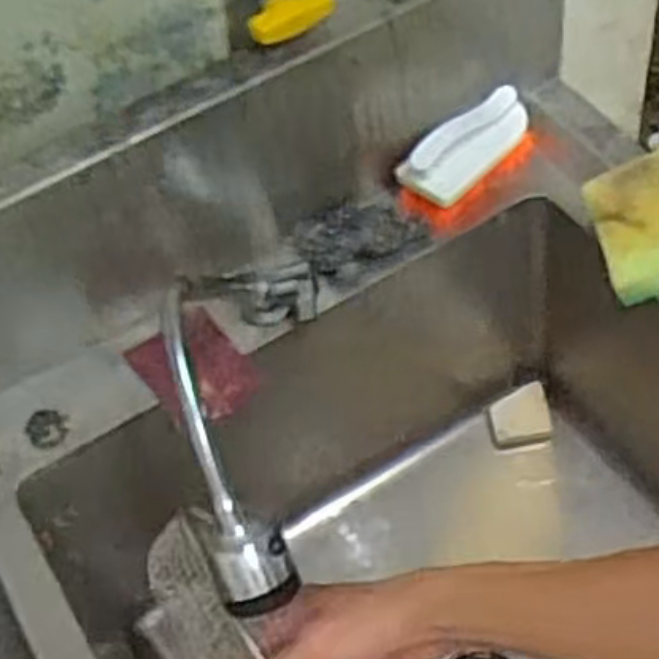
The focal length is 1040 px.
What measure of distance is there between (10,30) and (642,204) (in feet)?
1.605

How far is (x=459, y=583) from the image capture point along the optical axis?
0.577 m

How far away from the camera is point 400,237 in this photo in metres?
0.899

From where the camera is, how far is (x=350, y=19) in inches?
31.61

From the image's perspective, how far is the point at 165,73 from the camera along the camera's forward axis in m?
0.850

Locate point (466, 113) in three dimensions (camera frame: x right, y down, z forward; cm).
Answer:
(12.0, -18.6, 90.4)

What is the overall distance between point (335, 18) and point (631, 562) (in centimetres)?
46.7

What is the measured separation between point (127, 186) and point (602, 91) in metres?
0.576

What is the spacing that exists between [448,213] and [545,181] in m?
0.102

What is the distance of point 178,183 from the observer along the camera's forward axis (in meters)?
0.826

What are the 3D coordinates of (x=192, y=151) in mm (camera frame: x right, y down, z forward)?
(-100, -133, 811)

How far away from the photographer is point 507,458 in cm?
108.8

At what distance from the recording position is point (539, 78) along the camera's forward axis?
94.1 centimetres

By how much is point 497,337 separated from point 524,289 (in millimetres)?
67

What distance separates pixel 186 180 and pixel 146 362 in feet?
0.490

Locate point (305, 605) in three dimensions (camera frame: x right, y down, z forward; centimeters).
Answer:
(-1.3, 17.0, 63.8)

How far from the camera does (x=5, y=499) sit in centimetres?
81.6

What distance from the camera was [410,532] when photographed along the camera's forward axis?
1.070 metres
